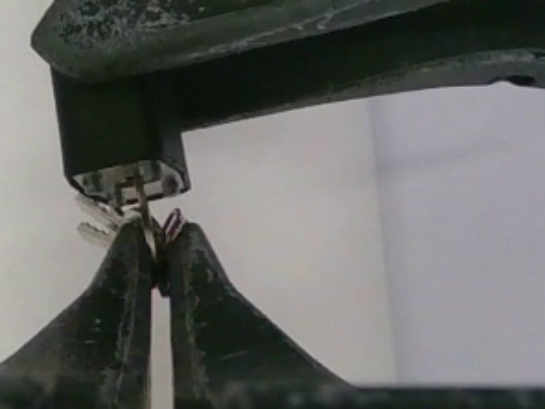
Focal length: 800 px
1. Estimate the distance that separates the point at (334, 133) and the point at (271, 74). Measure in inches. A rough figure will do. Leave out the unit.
22
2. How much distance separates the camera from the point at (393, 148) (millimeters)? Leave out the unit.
784
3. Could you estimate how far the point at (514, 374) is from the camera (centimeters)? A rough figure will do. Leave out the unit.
75
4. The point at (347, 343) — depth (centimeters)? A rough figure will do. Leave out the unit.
71
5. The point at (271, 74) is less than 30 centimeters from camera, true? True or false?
true
